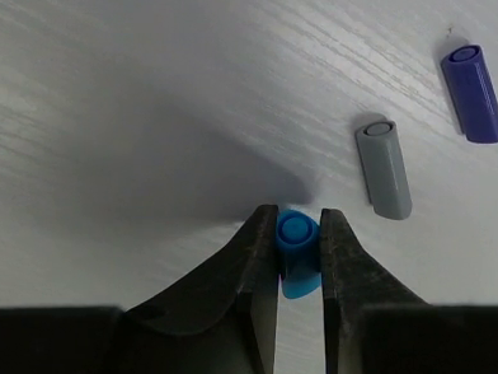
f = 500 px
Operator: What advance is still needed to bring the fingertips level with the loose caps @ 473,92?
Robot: 28 mm along the approach axis.
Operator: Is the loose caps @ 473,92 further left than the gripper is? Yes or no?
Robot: no
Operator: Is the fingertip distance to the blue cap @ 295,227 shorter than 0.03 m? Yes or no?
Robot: yes
